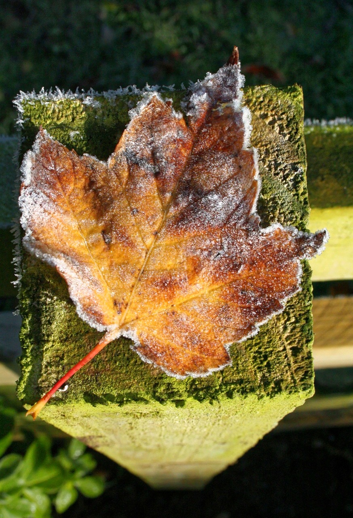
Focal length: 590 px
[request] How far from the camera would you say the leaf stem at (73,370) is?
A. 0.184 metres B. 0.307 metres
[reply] A.
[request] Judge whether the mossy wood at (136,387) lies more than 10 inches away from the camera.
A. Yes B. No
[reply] B.
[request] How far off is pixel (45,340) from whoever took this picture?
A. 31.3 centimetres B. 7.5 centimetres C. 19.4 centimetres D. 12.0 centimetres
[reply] C.
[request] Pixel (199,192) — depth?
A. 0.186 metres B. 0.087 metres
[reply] A.
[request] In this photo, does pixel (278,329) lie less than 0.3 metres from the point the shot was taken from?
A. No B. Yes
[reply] B.
